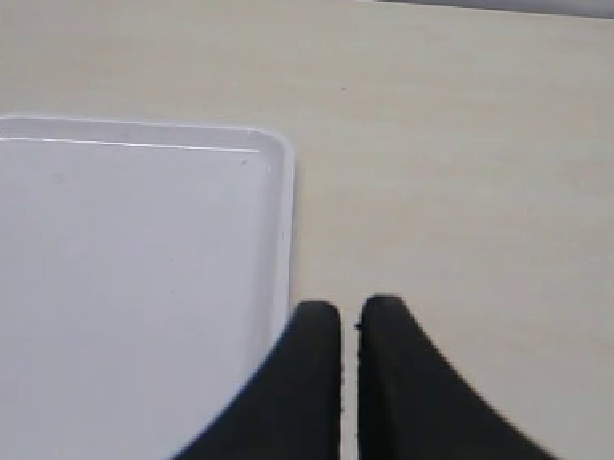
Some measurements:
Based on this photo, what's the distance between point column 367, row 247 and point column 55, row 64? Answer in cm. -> 29.1
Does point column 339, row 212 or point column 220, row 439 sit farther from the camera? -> point column 339, row 212
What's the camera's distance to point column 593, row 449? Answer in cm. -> 34.5
